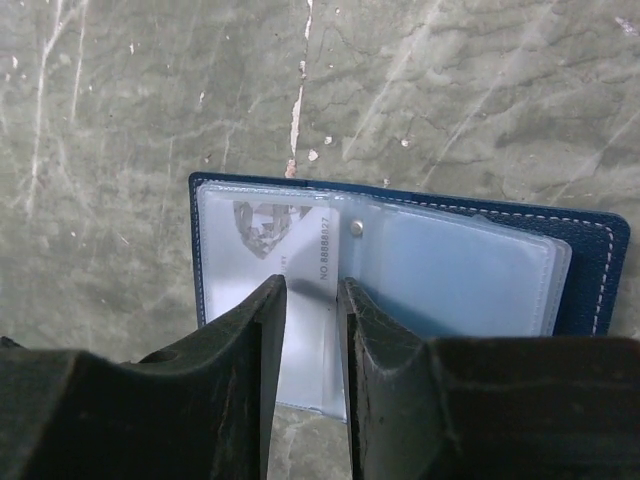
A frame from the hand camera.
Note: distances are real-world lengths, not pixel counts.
[request] How far does the point at (347, 171) sit from the point at (258, 196)?
[reply] 3.7 centimetres
[request] How far does the point at (34, 150) sit from the point at (82, 435)?
[reply] 26.4 centimetres
[request] How far does the point at (108, 356) sit from the point at (156, 53)?
[reply] 18.9 centimetres
[request] Between the point at (347, 171) and the point at (108, 356), which is further from where the shot was taken?
[reply] The point at (108, 356)
